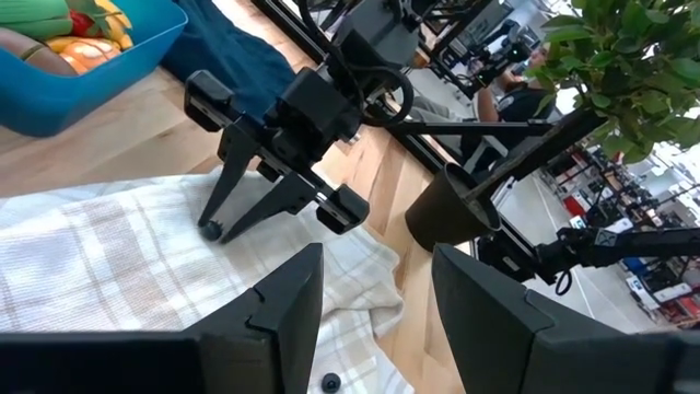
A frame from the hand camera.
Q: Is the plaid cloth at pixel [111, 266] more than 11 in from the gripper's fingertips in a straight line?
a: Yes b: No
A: b: No
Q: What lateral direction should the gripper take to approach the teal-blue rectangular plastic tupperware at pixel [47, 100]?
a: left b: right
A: a: left
